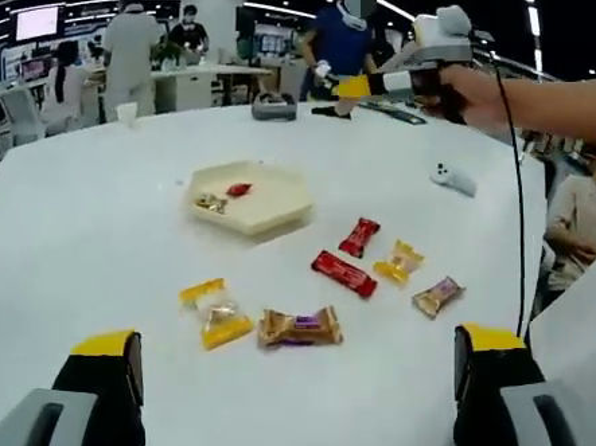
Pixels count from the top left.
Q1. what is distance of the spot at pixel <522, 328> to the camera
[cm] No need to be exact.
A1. 28 cm.

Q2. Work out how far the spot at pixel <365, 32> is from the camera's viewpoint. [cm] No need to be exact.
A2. 143 cm.

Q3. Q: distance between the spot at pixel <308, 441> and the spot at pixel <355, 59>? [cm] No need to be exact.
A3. 180 cm.

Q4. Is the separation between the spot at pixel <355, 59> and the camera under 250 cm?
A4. Yep.

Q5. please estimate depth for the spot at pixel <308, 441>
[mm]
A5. 184 mm.

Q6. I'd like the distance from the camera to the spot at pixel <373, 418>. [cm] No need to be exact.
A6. 20 cm.

